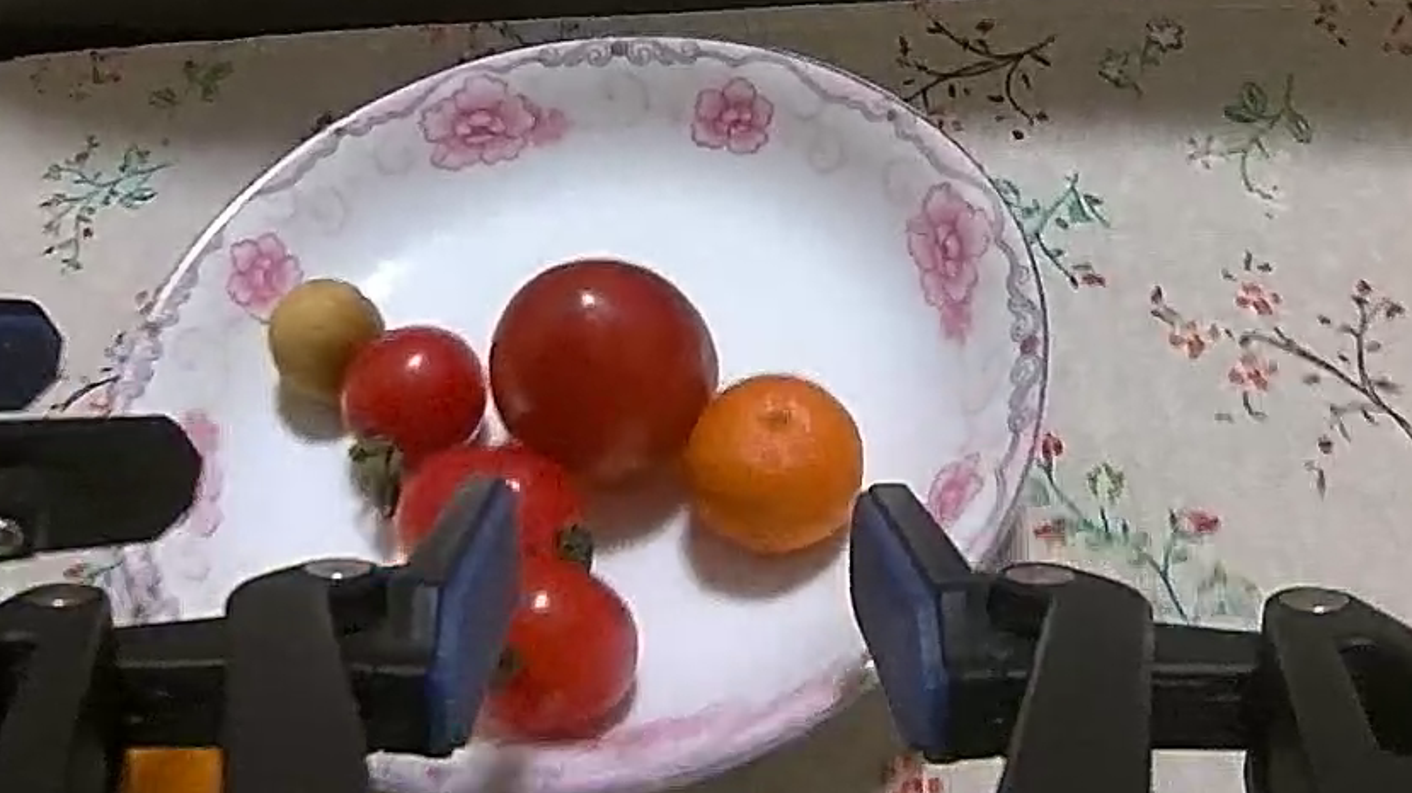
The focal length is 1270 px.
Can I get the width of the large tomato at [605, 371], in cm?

4.1 cm

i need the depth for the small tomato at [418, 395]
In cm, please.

24.0 cm

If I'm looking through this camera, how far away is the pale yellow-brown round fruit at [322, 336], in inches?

10.0 in

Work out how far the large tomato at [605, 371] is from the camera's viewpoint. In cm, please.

22.5 cm

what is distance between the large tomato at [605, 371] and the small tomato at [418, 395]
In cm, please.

4.1 cm

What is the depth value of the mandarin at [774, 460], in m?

0.217 m

